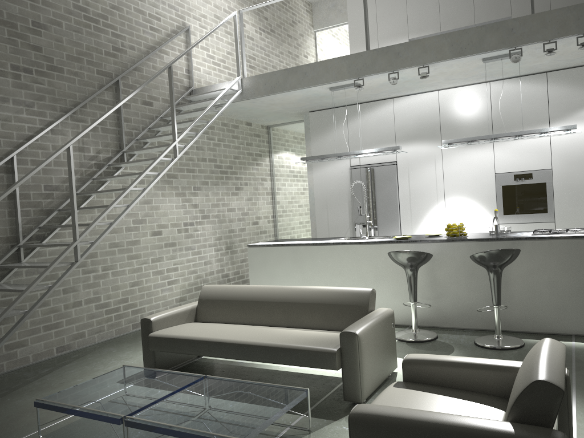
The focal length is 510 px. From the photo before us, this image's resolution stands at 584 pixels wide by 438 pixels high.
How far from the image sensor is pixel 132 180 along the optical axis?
255 inches

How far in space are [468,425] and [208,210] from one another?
20.5ft

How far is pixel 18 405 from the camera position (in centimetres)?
402

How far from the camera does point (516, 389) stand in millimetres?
2039

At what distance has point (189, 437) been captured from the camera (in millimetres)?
2696

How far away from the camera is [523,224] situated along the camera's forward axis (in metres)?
6.84

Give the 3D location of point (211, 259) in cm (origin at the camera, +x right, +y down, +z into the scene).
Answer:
(-125, 62, 781)

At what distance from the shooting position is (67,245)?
4695 millimetres

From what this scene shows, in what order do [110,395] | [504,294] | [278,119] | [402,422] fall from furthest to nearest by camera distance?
[278,119]
[504,294]
[110,395]
[402,422]

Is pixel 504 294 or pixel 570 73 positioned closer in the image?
pixel 504 294

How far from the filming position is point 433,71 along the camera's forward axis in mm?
6260

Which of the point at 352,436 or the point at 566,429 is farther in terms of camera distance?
the point at 566,429

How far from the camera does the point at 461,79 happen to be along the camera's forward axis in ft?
22.2

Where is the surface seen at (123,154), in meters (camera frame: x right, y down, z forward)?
(-2.10, -0.80, 6.31)

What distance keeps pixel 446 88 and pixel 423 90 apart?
1.10 ft

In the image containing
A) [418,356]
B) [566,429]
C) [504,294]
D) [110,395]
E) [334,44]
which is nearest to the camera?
[566,429]

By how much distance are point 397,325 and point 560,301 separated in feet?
5.61

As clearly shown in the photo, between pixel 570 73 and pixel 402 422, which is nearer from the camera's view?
pixel 402 422

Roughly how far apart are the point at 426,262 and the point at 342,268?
1208 mm

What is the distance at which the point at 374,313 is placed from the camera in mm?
4026

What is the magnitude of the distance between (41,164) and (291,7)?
25.0 feet

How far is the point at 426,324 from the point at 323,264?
1.40 metres

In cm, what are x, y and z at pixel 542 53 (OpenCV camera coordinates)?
(286, -189, 578)
